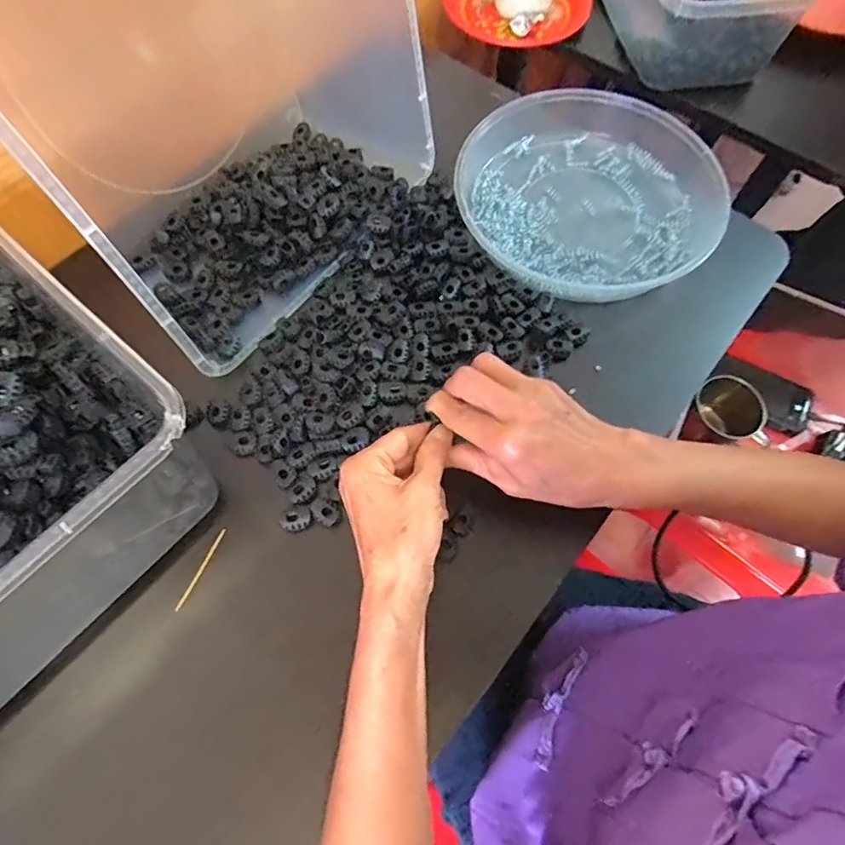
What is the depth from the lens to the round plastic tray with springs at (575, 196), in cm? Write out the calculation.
Opposite edges: (453, 194), (729, 194)
Physical span across the view ~ 25.2 cm
Apparent span = 729 - 453 = 276 px
Focal length ~ 510 px
Distance = focal length * physical span / apparent span = 510 * 25.2 / 276 = 46.6 cm
